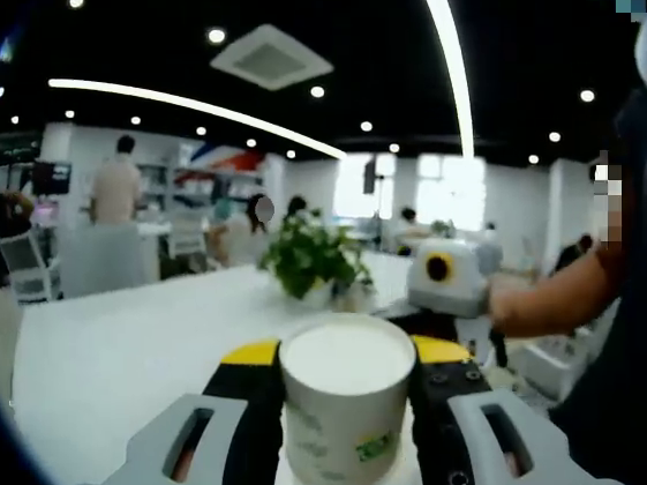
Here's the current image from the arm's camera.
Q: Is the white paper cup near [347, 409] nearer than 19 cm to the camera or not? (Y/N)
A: Y
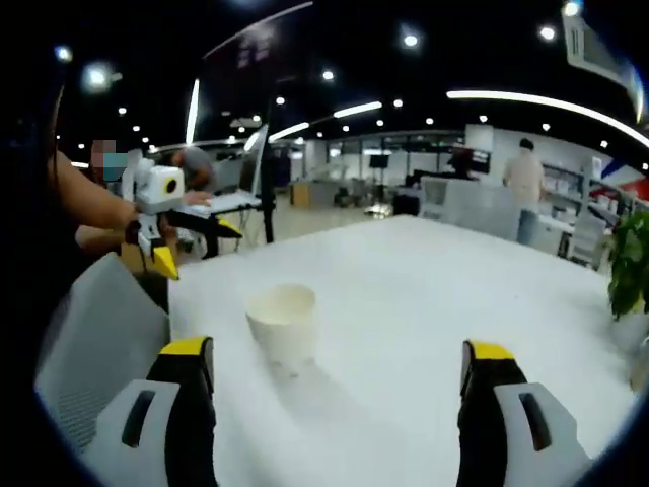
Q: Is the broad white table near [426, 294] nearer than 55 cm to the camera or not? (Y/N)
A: Y
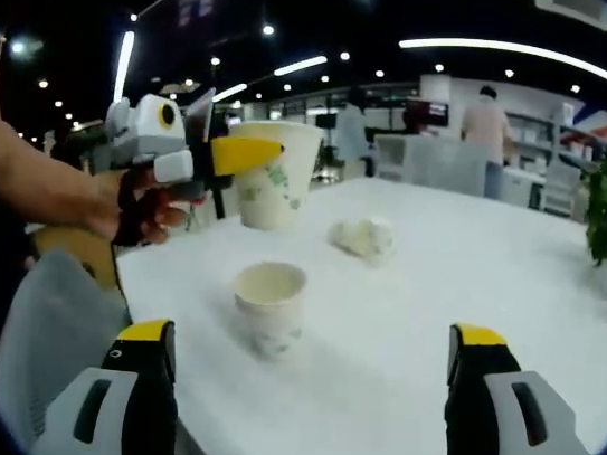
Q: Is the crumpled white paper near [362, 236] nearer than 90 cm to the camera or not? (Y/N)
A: Y
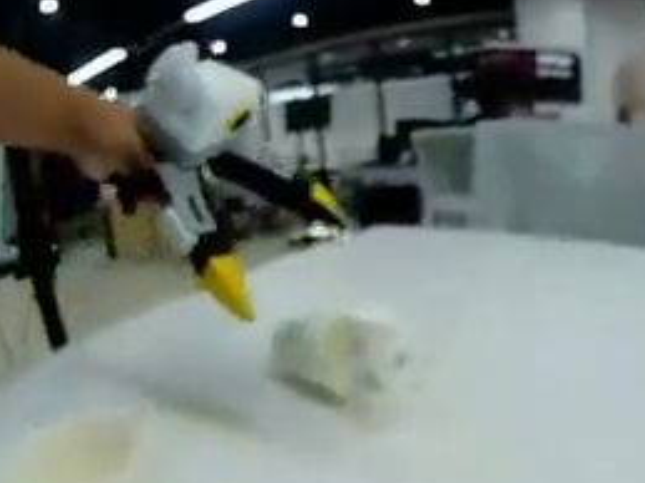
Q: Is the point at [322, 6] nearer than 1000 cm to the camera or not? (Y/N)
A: Y
